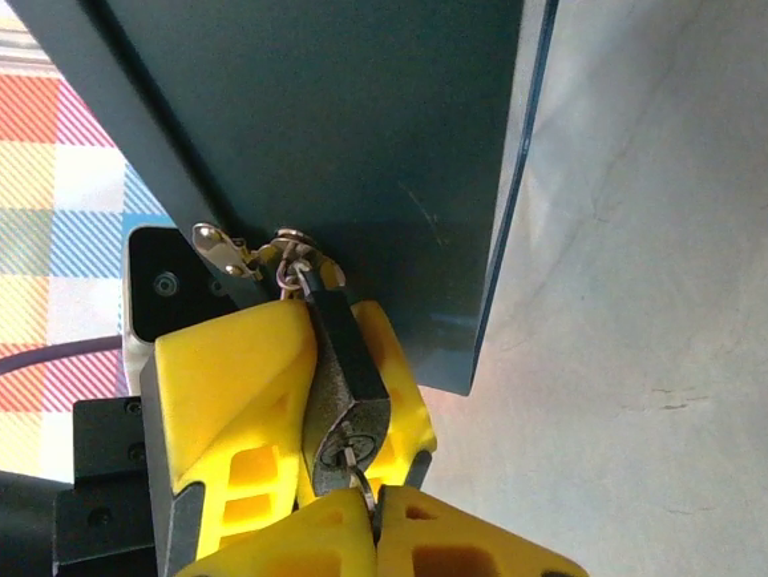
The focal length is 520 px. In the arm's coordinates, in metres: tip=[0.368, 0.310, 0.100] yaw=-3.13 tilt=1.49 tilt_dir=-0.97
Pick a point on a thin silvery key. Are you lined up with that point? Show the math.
Thin silvery key: at (366, 488)
Where the gripper would land if lowered straight down: (375, 517)
Offset right in the picture ≈ 0.005 m
Offset up in the picture ≈ 0.004 m
Picture right, in the arm's axes = (cos(yaw), sin(yaw)) = (cos(-3.13), sin(-3.13)) = (-1.000, -0.012)
Picture up, in the arm's axes = (-sin(yaw), cos(yaw)) = (0.012, -1.000)
Move = offset right * picture right + offset up * picture up = 0.005 * (-1.000, -0.012) + 0.004 * (0.012, -1.000) = (-0.005, -0.004) m
Goal = tip + move = (0.368, 0.310) + (-0.005, -0.004) = (0.363, 0.306) m
Distance to move = sqrt((-0.005)^2 + (-0.004)^2) = 0.006 m
Lined up (within 0.02 m)? 0.006 < 0.02, so yes
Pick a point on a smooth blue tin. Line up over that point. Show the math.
Smooth blue tin: at (347, 120)
Where the gripper would land if lowered straight down: (375, 517)
Offset right in the picture ≈ 0.043 m, after correcting for the viewing angle (in raw pixels, the point is left of the landing spot)
Offset up in the picture ≈ 0.051 m
Picture right, in the arm's axes = (cos(yaw), sin(yaw)) = (cos(-3.13), sin(-3.13)) = (-1.000, -0.012)
Picture up, in the arm's axes = (-sin(yaw), cos(yaw)) = (0.012, -1.000)
Move = offset right * picture right + offset up * picture up = 0.043 * (-1.000, -0.012) + 0.051 * (0.012, -1.000) = (-0.042, -0.052) m
Goal = tip + move = (0.368, 0.310) + (-0.042, -0.052) = (0.326, 0.258) m
Distance to move = sqrt((-0.042)^2 + (-0.052)^2) = 0.067 m
Lined up already (within 0.02 m)? 0.067 >= 0.02, so no
